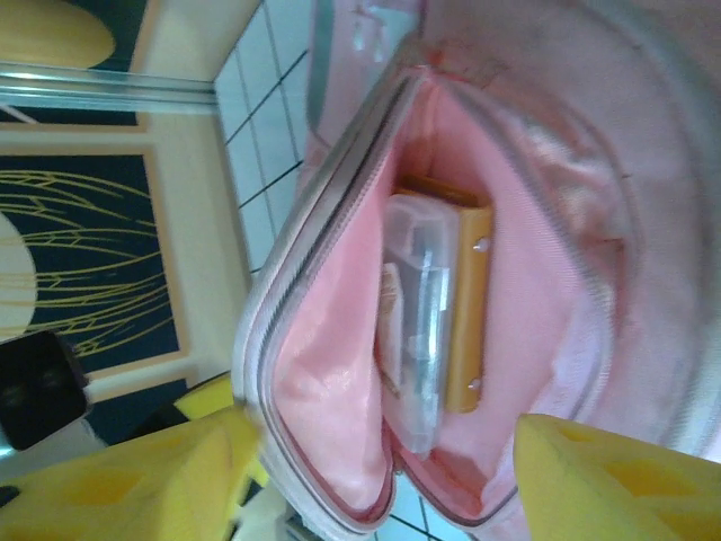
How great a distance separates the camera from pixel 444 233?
0.180 metres

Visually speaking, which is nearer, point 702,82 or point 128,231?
point 702,82

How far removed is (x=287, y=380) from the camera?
5.93 inches

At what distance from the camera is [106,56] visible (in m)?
0.594

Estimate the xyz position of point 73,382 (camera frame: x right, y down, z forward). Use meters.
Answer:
(-0.129, 0.048, 0.199)

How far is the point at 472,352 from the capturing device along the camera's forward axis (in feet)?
0.690

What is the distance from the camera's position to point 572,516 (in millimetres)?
68

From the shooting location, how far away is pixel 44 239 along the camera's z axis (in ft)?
1.965

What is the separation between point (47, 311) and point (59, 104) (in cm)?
28.9

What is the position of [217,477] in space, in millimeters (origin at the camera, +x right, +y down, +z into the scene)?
(-28, 40, 87)

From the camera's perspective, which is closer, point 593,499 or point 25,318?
point 593,499

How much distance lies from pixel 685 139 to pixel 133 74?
2.337ft

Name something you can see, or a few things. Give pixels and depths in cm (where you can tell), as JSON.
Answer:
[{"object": "clear case", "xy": [423, 327]}, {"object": "tan box", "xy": [471, 304], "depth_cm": 19.9}]

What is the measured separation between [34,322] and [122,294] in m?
0.110

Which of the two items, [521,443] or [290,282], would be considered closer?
[521,443]

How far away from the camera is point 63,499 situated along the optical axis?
0.063 m

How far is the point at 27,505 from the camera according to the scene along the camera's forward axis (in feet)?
0.198

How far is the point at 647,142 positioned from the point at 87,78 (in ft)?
2.324
